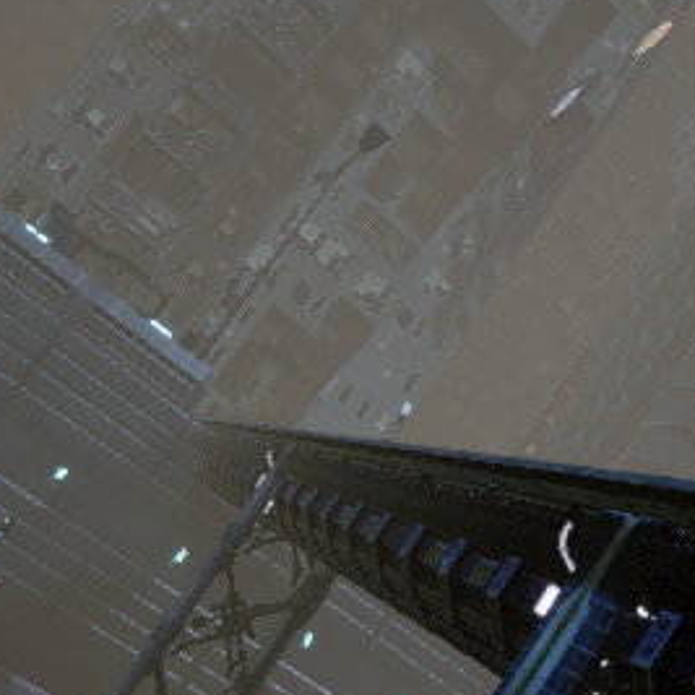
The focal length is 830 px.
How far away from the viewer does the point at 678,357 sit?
60.8 m

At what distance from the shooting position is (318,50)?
1899 inches

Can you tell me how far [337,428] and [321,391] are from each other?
135 inches

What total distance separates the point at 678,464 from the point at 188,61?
39.1m

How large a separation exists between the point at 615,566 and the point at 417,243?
1778 inches

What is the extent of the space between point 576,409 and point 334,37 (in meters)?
34.1

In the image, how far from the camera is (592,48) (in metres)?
54.0

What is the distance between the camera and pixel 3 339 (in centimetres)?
3124

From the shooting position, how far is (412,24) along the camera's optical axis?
174 ft

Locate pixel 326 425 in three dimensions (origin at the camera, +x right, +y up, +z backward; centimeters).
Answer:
(-128, -496, -4979)

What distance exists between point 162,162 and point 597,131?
28.1 metres

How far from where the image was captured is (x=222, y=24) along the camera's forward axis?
47.9 meters

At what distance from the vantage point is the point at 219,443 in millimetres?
28545

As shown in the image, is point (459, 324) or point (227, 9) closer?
point (227, 9)

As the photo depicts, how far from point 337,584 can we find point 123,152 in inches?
1103

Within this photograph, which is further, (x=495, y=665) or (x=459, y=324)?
(x=459, y=324)

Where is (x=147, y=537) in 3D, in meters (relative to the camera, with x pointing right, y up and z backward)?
(-8.03, -7.73, -32.45)

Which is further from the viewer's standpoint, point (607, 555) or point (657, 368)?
point (657, 368)

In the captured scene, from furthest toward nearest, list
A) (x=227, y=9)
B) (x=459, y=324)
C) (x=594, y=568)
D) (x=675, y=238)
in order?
(x=675, y=238), (x=459, y=324), (x=227, y=9), (x=594, y=568)

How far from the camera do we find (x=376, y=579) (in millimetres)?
13777

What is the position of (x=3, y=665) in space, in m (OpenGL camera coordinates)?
(-13.29, -12.34, -30.58)

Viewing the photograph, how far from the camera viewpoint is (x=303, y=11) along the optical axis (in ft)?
162

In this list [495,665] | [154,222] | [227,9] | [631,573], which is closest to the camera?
[631,573]
